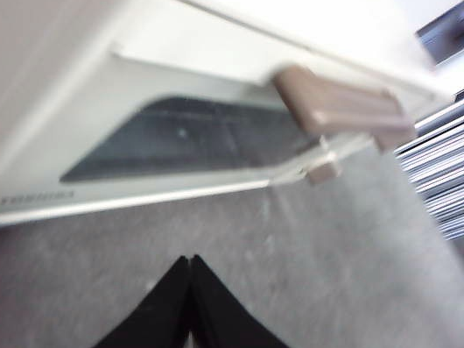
Operator: Which way, up or down in its own camera frame, should the end effector shift to point directly at the cream-white Toshiba oven located at <77, 86>?
Robot: Looks like up.
Operator: How far ahead of your fingertips is the cream-white Toshiba oven located at <77, 86>, counting only the way the gripper faces?
Robot: Estimated 2.0 centimeters.
Operator: For alignment with the cream-white Toshiba oven located at <77, 86>, what lateral step should the arm take?
Robot: About 3.6 centimeters left, I think.
